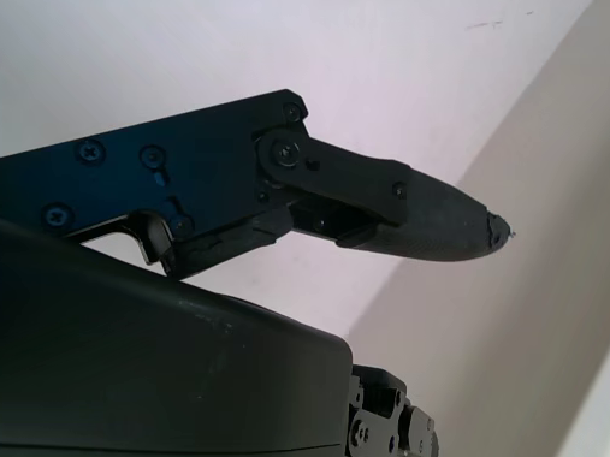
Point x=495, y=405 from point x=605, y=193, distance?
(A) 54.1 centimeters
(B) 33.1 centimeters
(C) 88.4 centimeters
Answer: (B) 33.1 centimeters
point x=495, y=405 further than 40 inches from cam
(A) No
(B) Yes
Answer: (A) No
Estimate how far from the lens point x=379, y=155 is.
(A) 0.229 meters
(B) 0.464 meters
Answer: (B) 0.464 meters
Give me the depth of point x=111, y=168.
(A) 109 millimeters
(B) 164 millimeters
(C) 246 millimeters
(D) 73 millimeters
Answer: (D) 73 millimeters
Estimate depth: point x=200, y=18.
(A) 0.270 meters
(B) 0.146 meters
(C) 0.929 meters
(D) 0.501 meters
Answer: (A) 0.270 meters
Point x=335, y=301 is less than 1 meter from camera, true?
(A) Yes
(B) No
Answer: (A) Yes
